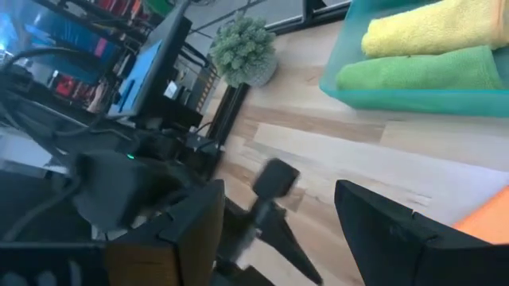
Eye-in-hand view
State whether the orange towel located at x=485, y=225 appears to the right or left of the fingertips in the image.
right
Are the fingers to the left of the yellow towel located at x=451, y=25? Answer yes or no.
yes
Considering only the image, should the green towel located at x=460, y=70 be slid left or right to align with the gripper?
left
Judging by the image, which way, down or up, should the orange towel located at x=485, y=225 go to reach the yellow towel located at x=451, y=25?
up
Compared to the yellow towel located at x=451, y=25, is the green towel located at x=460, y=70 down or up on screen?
down
